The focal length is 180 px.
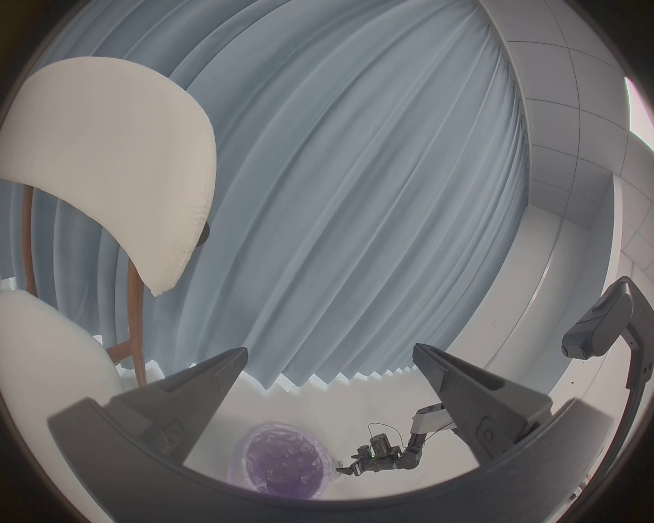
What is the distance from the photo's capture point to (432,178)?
57.5 centimetres

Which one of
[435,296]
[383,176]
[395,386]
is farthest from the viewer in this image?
[395,386]

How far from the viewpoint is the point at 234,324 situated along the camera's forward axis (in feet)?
1.620

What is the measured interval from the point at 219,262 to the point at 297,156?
33.3 cm

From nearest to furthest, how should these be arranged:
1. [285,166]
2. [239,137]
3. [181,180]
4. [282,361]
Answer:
[181,180], [239,137], [285,166], [282,361]

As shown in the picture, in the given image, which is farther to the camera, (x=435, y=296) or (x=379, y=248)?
(x=435, y=296)

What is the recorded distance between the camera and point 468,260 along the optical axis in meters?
1.037

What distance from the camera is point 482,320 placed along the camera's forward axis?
5.923ft

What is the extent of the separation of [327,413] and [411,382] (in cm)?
111.2

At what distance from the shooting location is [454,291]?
1146 mm

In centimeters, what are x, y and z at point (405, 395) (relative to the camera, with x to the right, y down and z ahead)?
(64.0, 108.7, 116.0)

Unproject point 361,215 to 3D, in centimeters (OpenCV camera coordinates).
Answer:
(10.8, -14.4, 53.1)

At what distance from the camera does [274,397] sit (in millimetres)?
683

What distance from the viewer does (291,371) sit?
75.3cm

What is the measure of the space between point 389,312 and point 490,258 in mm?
1422

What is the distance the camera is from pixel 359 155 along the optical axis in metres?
0.394

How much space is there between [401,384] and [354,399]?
66.9cm

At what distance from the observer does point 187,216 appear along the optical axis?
0.095m

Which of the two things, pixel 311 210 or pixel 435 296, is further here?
pixel 435 296

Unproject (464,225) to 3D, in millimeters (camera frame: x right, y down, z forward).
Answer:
(763, -206, 817)

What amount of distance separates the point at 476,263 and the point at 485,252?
0.642 feet

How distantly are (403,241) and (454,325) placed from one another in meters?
1.721

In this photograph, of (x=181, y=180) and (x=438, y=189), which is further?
(x=438, y=189)
